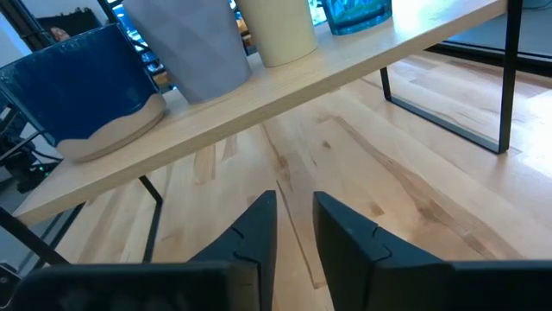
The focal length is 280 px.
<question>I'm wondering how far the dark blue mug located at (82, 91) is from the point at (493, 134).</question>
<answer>0.392 m</answer>
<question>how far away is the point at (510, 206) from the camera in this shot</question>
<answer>0.225 m</answer>
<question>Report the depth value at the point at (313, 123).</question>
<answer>0.464 m</answer>
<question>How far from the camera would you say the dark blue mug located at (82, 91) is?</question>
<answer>0.218 m</answer>
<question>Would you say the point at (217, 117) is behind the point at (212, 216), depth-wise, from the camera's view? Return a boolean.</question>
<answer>False</answer>
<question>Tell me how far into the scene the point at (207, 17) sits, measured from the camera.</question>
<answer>0.222 m</answer>
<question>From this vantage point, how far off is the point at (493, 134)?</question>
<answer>0.297 m</answer>
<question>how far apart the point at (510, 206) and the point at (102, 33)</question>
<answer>0.352 m</answer>
